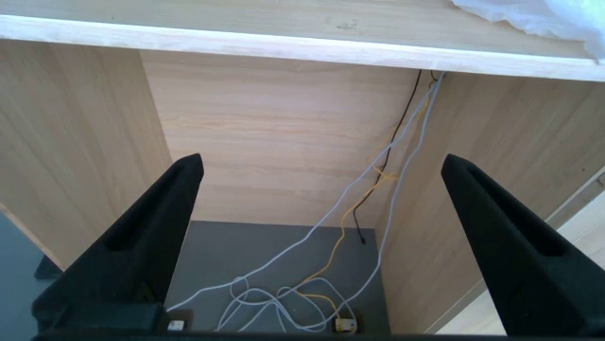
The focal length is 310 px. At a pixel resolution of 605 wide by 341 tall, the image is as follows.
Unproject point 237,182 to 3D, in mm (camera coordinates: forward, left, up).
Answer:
(1090, 223, -12)

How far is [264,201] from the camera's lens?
1.157 m

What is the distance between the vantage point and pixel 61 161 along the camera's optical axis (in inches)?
21.54

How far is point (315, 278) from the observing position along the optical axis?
1.121 m

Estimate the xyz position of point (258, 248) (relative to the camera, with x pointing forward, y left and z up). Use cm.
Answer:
(117.9, 16.4, -25.5)

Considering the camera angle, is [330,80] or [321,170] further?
[321,170]

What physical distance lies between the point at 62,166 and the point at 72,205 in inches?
3.00

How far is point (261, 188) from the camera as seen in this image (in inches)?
43.69

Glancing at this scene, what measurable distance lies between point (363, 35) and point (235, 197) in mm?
950

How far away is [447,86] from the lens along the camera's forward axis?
0.756 meters

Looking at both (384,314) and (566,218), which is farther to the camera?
(384,314)

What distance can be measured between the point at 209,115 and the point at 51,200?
44.7 cm

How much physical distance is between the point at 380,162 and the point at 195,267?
28.52 inches

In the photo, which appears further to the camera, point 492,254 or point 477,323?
point 477,323

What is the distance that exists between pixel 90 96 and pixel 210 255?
2.298ft

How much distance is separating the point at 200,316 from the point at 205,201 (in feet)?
1.258

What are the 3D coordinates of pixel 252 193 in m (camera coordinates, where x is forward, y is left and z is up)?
(1.131, 0.178, -0.052)

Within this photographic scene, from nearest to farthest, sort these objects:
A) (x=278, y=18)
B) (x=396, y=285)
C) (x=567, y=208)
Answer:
1. (x=278, y=18)
2. (x=567, y=208)
3. (x=396, y=285)

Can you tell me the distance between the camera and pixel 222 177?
1.071 metres

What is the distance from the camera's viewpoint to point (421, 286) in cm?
84.4

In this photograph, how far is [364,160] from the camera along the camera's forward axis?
101.1 cm

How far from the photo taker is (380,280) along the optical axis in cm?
113.3

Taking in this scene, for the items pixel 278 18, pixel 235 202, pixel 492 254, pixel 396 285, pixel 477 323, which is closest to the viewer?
pixel 492 254
